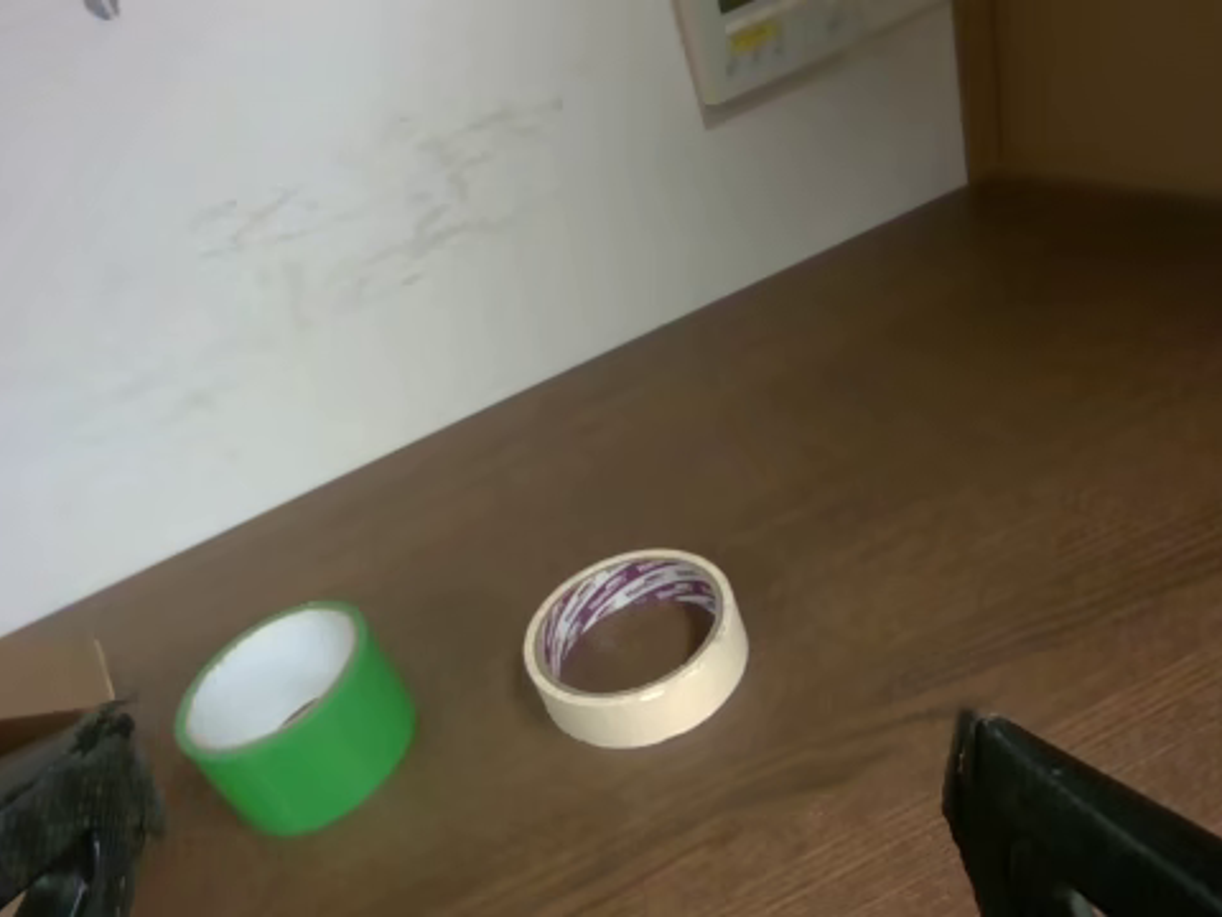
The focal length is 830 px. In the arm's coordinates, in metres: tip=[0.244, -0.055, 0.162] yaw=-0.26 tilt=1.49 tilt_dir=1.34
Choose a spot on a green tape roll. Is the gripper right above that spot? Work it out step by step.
Green tape roll: pixel (283, 775)
Spot straight below the gripper: below the picture
Gap right in the picture ≈ -0.167 m
Gap up in the picture ≈ 0.152 m
Picture right, in the arm's axes = (cos(yaw), sin(yaw)) = (cos(-0.26), sin(-0.26)) = (0.966, -0.257)
Picture up, in the arm's axes = (-sin(yaw), cos(yaw)) = (0.257, 0.966)
Move = gap right × picture right + gap up × picture up = -0.167 × (0.966, -0.257) + 0.152 × (0.257, 0.966) = (-0.122, 0.190) m
Goal = tip + move = (0.244, -0.055) + (-0.122, 0.190) = (0.122, 0.135) m
Distance to move = √((-0.122)² + 0.190²) = 0.226 m
Lined up (within 0.02 m)? 0.226 ≥ 0.02, so no
